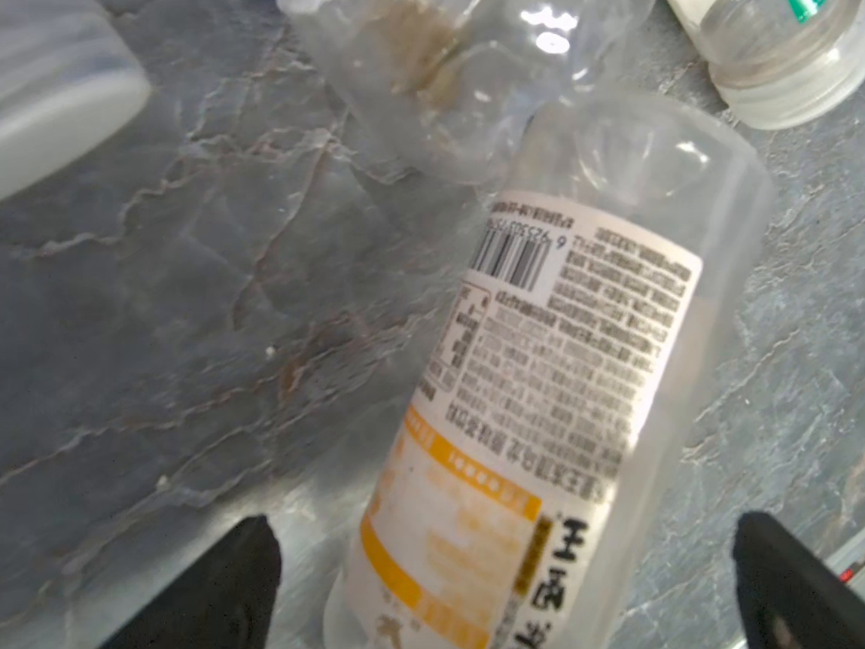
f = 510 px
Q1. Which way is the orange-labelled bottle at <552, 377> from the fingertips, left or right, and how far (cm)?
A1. Right by 1.1 cm

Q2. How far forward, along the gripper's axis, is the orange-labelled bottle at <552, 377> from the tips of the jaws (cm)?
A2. 1.1 cm

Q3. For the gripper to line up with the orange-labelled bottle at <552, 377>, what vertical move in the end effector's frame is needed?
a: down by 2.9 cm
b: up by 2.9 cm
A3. b: up by 2.9 cm

